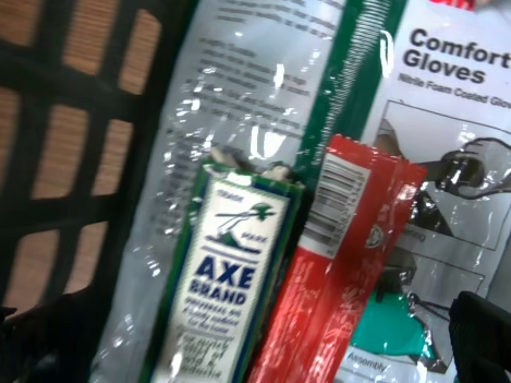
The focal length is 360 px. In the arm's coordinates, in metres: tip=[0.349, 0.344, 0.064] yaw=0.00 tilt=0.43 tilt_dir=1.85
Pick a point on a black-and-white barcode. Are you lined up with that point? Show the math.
Black-and-white barcode: at (342, 176)
Spot straight below the gripper: (271, 298)
Error right in the picture ≈ 0.021 m
Error up in the picture ≈ 0.036 m
Picture right, in the arm's axes = (cos(yaw), sin(yaw)) = (cos(0.00), sin(0.00)) = (1.000, 0.000)
Picture up, in the arm's axes = (-sin(yaw), cos(yaw)) = (0.000, 1.000)
Move = error right × picture right + error up × picture up = 0.021 × (1.000, 0.000) + 0.036 × (0.000, 1.000) = (0.021, 0.036) m
Goal = tip + move = (0.349, 0.344) + (0.021, 0.036) = (0.370, 0.380) m
Distance to move = √(0.021² + 0.036²) = 0.042 m
Lined up (within 0.02 m)? 0.042 ≥ 0.02, so no
